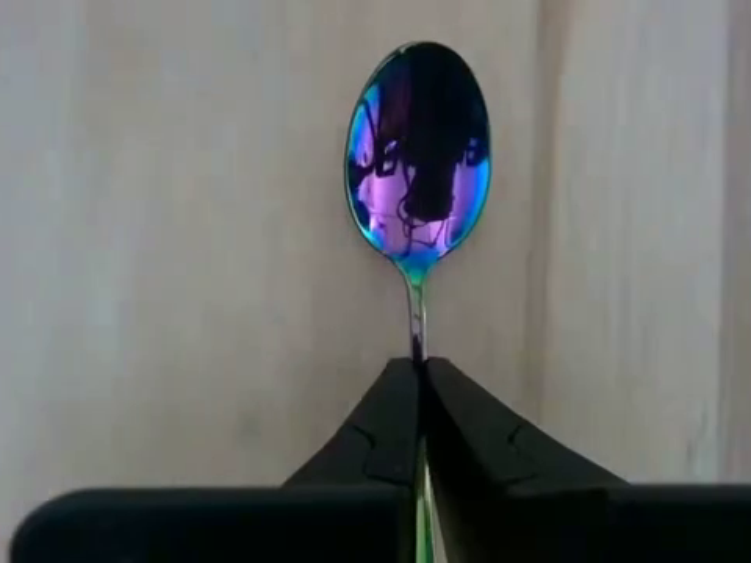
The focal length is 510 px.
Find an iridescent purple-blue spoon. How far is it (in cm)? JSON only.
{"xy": [418, 149], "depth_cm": 10.4}
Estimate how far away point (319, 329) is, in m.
0.118
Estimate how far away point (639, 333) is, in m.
0.120
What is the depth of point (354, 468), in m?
0.061
